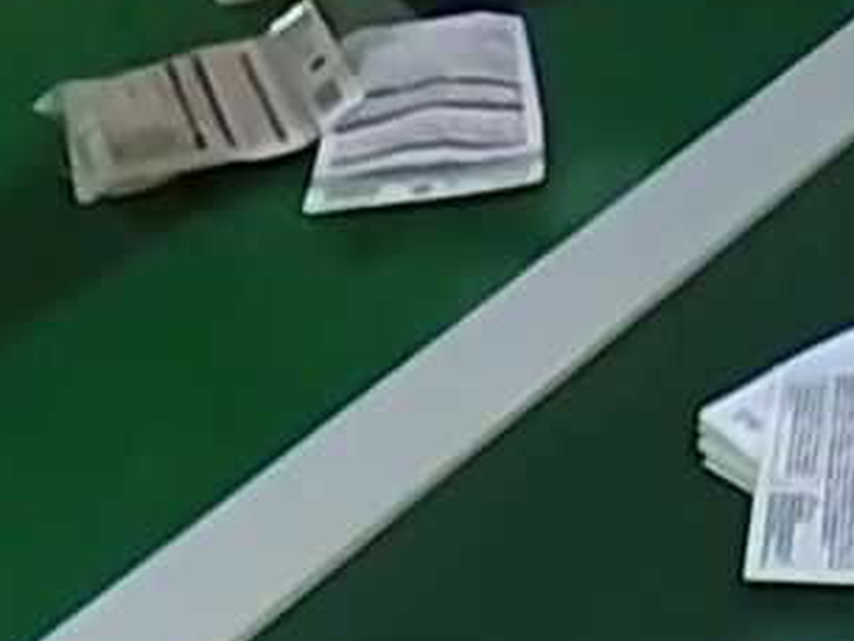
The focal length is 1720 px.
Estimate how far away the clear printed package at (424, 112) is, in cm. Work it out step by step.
Opposite edges: (318, 141), (546, 139)
Real size: about 9.9 cm
Size in pixels = sqrt((546 - 318)^2 + (141 - 139)^2) = 228 px
Depth = focal length * real size / size in pixels = 1720 * 9.9 / 228 = 74.7 cm
